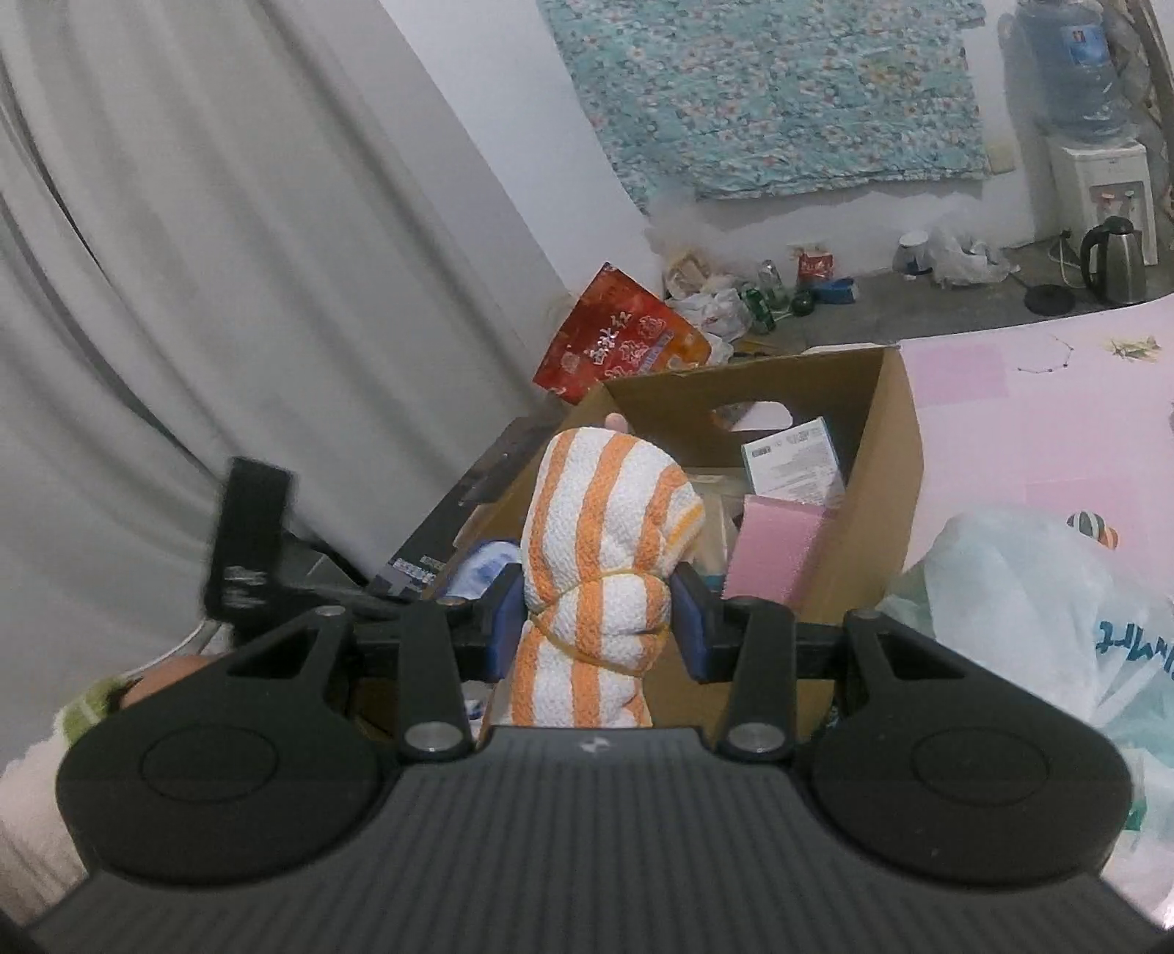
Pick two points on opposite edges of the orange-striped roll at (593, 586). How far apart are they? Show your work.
Physical size ≈ 3.5 cm
Endpoints: (524, 569), (669, 606)
Size in the image = √((669 - 524)² + (606 - 569)²) = 150 px
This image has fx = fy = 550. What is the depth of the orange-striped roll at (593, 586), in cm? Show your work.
Depth = focal length · physical size / size in the image = 550 · 3.5 / 150 = 12.8 cm
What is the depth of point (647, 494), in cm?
13.1
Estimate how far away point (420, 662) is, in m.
0.074
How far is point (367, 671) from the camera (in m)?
0.084
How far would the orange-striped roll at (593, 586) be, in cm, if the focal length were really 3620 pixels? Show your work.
Depth = focal length · physical size / size in the image = 3620 · 3.5 / 150 = 84.5 cm
